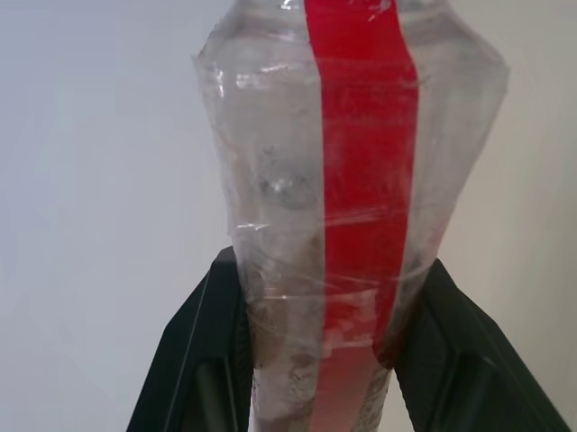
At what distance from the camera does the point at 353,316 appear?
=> ~6.5 centimetres
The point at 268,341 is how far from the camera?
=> ~7.1 centimetres
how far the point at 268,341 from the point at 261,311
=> ~0.7 centimetres
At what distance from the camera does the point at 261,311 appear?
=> ~6.8 centimetres
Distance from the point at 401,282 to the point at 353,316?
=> ~1.1 centimetres
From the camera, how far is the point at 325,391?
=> ~7.5 centimetres
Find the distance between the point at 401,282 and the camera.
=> ~6.5 centimetres
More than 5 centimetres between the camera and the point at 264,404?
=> Yes
